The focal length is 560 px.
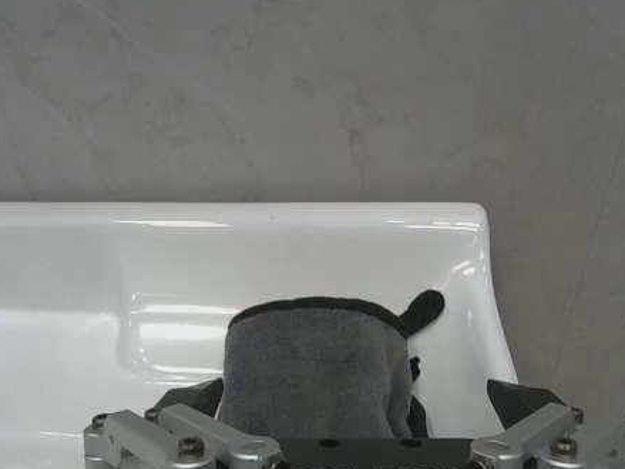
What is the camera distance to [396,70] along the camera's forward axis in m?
0.310

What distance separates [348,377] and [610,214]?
221 millimetres

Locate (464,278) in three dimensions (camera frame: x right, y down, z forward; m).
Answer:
(0.086, 0.025, 0.311)

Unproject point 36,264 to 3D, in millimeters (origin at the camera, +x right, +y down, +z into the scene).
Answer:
(-173, 19, 350)

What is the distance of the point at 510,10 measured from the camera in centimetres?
29.0

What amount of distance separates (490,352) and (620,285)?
0.560 ft

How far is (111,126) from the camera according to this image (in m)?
0.334

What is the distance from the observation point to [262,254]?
333mm

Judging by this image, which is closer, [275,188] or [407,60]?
[407,60]

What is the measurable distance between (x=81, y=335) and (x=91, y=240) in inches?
2.47

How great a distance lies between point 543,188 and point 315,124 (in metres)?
0.148

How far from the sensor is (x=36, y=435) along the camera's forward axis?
0.967 feet

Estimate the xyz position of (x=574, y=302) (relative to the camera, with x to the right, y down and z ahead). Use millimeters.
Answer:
(189, 49, 392)

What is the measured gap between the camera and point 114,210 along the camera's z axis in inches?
13.50

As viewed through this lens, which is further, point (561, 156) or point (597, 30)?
point (561, 156)

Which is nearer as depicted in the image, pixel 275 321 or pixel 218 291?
pixel 275 321

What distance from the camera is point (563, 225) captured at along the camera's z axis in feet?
1.177

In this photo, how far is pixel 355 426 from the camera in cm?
22.5

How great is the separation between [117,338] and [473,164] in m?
0.244

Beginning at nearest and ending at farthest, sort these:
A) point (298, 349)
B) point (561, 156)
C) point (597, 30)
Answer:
1. point (298, 349)
2. point (597, 30)
3. point (561, 156)

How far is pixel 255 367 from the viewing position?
254mm

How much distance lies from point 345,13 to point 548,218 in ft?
0.599

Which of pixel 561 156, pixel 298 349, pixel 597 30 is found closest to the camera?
pixel 298 349
